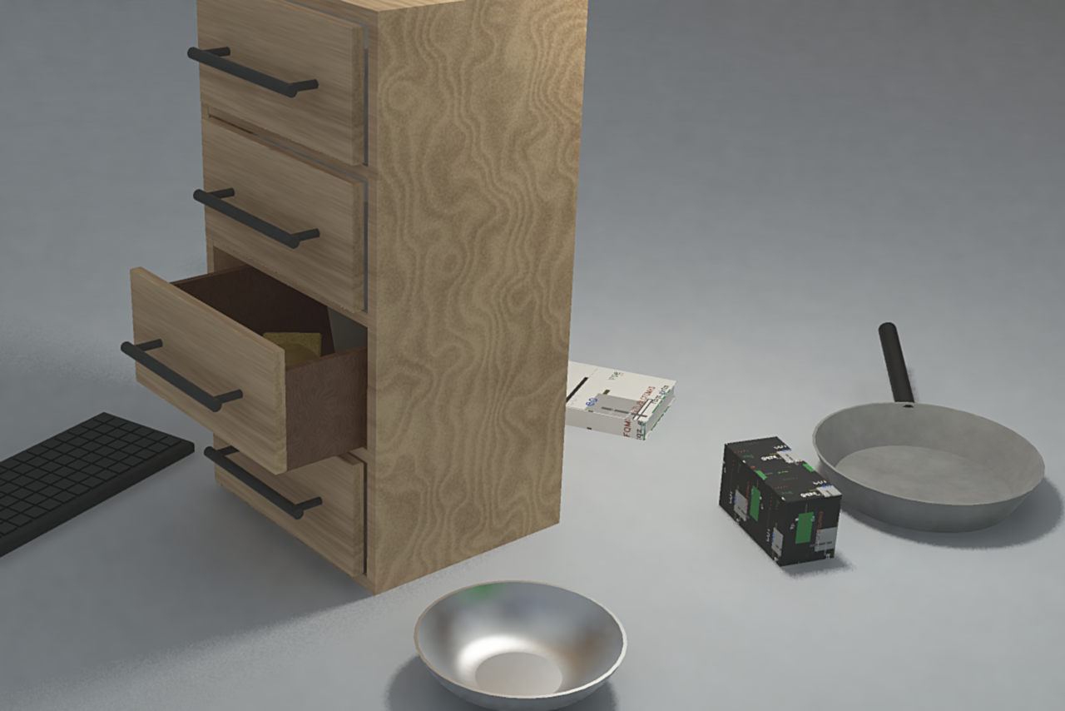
If I'm looking through this camera, how far away is the bowl near (520, 644) (metres)? Round it. 1.4 m.
For the log: distance between the pan near (924, 459) and the box near (780, 500) (metres)? Round it. 0.3 m.
How far back from the lens is the box near (780, 500) (metres)? Round it. 1.6 m.
Please tell me the depth of the pan near (924, 459) as seen from the camera. [metres] Round it. 1.8 m.
How far away from the viewer does point (117, 124) sit (metres)? Round it. 2.9 m.
